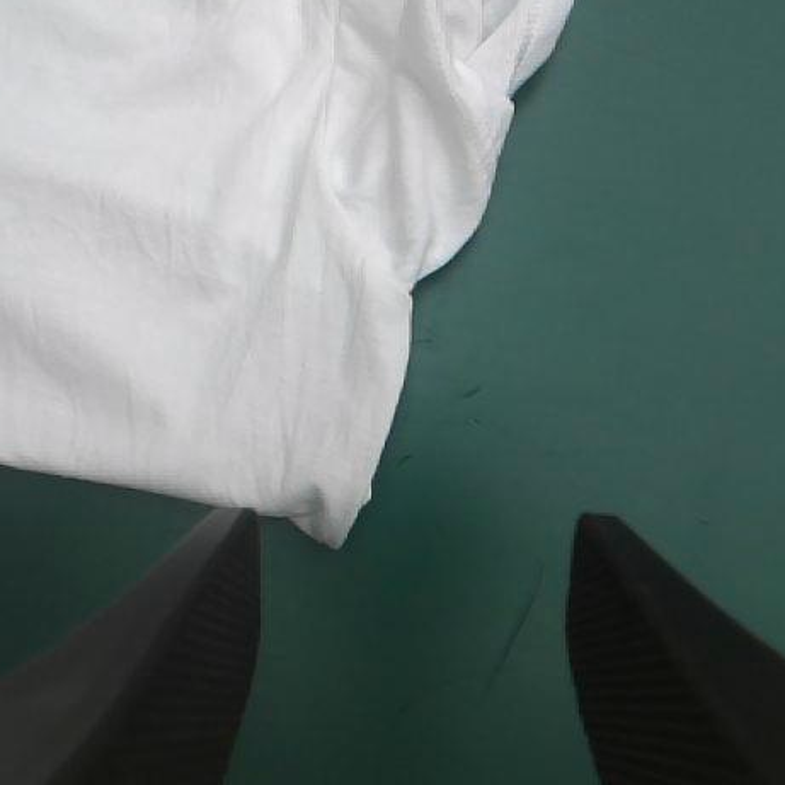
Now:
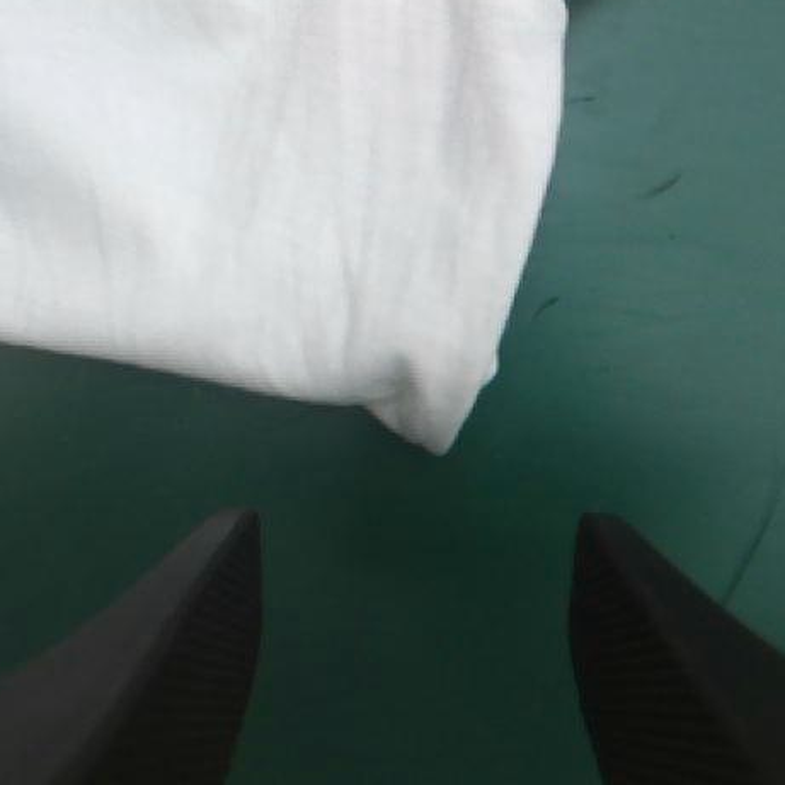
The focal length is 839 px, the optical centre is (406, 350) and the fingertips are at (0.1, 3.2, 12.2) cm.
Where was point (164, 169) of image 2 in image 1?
[173, 371]
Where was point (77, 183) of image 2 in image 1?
[117, 377]
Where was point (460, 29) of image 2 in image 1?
[353, 306]
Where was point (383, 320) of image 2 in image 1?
[305, 465]
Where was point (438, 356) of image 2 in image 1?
[337, 487]
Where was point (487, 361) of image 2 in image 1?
[365, 491]
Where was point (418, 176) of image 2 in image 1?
[328, 383]
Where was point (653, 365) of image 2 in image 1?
[464, 497]
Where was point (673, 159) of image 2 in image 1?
[477, 377]
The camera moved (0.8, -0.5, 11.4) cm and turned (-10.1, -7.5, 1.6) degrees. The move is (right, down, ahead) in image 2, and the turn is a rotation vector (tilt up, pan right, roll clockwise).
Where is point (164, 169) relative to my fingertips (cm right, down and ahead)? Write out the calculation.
In image 1: (173, 371)
Lens distortion: small
Without the rotation = (173, 371) rotated by (10.1, 7.5, -1.6) degrees = (285, 228)
Parallax in x = 285 - 164 = 121 px
Pixels from centre = 285 - 406 = -121 px
Depth = (focal length · move right - pixels from centre · move ahead) / parallax = (839 · 0.8 - (-121) · 11.4) / 121 = (671.2 - (-1379.4)) / 121 = 2050.6 / 121 = 16.9 cm
Right of the camera = (x - centre x) · depth / focal length = (164 - 406) · 16.9 / 839 = -4.9 cm
Down from the camera = (y - centre y) · depth / focal length = (169 - 350) · 16.9 / 839 = -3.6 cm
From the fingertips = (right, down, depth) - fingertips = (-4.9, -3.6, 16.9) - (0.1, 3.2, 12.2) = (-5.0, -6.8, 4.7) cm
Would the fingertips close on that exact spot? no
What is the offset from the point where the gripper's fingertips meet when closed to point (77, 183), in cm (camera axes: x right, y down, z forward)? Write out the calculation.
In image 1: (117, 377)
Lens distortion: small
Without the rotation = (117, 377) rotated by (10.1, 7.5, -1.6) degrees = (232, 236)
Parallax in x = 232 - 77 = 155 px
Pixels from centre = 232 - 406 = -174 px
Depth = (focal length · move right - pixels from centre · move ahead) / parallax = (839 · 0.8 - (-174) · 11.4) / 155 = (671.2 - (-1983.6)) / 155 = 2654.8 / 155 = 17.1 cm
Right of the camera = (x - centre x) · depth / focal length = (77 - 406) · 17.1 / 839 = -6.7 cm
Down from the camera = (y - centre y) · depth / focal length = (183 - 350) · 17.1 / 839 = -3.4 cm
From the fingertips = (right, down, depth) - fingertips = (-6.7, -3.4, 17.1) - (0.1, 3.2, 12.2) = (-6.8, -6.6, 4.9) cm
Would the fingertips close on that exact spot? no
